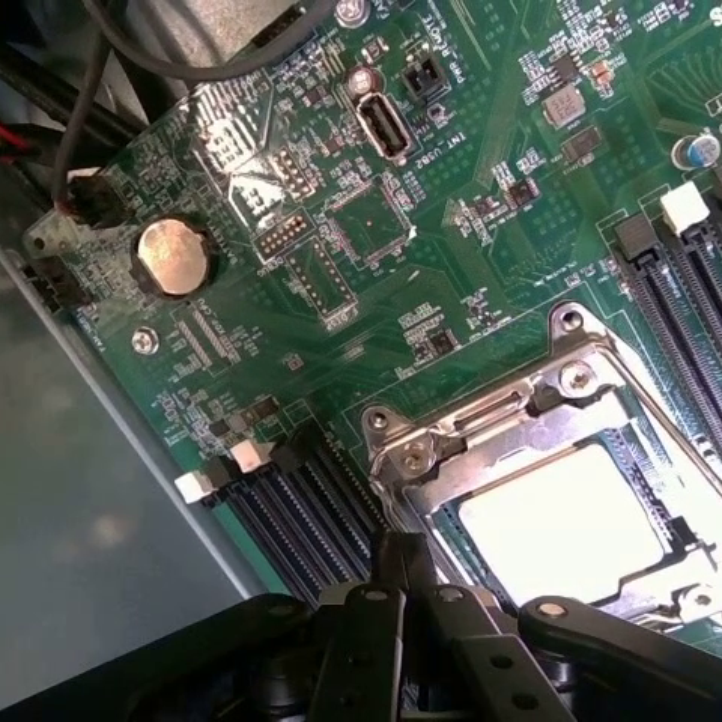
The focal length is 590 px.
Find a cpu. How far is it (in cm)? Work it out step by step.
Pixel: (569, 519)
Opposite edges: (494, 572), (634, 494)
Size in pixels = sqrt((634 - 494)**2 + (572 - 494)**2) = 160 px
Physical size ~ 4.2 cm
Depth = focal length * physical size / size in pixels = 590 * 4.2 / 160 = 15.5 cm
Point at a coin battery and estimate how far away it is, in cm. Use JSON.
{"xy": [170, 256], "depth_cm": 15.5}
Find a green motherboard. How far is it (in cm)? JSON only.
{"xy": [476, 181], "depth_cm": 14.0}
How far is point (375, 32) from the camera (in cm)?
13.4
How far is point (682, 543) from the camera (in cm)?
15.2
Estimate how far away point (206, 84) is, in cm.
14.5
